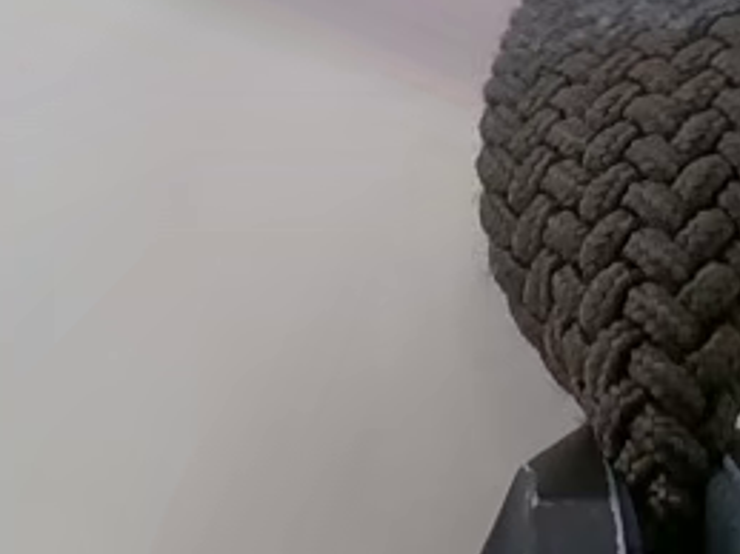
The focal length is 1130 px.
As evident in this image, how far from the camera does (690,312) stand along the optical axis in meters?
0.08

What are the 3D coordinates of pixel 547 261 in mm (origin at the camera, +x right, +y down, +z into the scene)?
(14, -1, 91)

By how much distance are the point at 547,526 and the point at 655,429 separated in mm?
13

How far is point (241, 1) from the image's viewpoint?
0.655ft

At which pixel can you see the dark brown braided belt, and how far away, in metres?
(655, 167), 0.089 metres

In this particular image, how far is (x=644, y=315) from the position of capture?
8.2 centimetres

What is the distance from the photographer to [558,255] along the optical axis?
0.09m

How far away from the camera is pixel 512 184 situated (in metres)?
0.10

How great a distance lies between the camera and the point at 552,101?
10.2 centimetres

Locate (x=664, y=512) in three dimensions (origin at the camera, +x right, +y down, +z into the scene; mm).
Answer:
(21, 17, 78)

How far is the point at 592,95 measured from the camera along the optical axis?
0.10 meters

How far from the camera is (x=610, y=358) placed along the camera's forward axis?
3.24 inches
